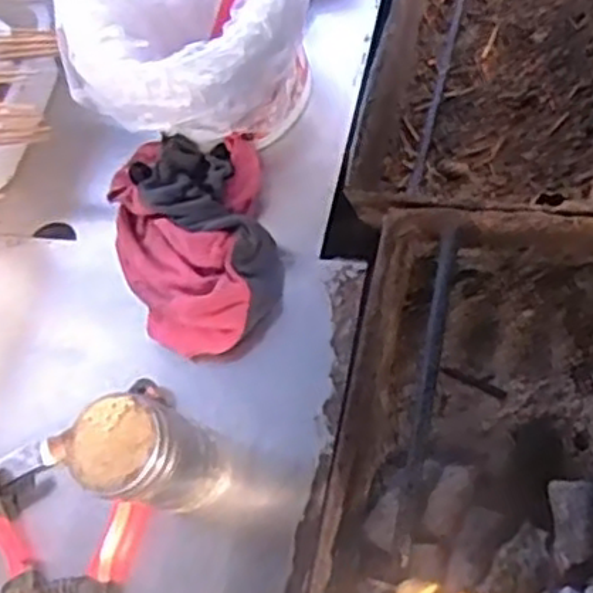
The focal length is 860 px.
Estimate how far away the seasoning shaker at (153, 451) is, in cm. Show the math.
Endpoints: (54, 451), (225, 451)
Physical size ≈ 11.9 cm
Size in pixels = 225 - 54 = 171 px
Depth = focal length · physical size / size in pixels = 860 · 11.9 / 171 = 59.8 cm
